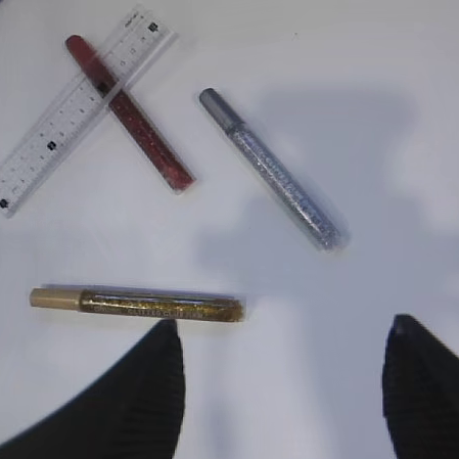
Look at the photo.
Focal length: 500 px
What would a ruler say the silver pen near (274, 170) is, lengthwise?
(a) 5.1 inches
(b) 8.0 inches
(a)
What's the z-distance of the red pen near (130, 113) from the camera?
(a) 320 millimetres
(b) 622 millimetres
(a)
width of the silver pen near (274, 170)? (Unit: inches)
0.6 inches
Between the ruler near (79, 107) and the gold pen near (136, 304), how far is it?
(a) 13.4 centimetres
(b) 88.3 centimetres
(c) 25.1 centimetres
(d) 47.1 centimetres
(a)
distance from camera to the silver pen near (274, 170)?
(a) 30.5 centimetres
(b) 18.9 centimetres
(a)
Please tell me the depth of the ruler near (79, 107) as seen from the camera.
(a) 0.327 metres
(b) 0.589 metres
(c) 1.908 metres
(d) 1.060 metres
(a)
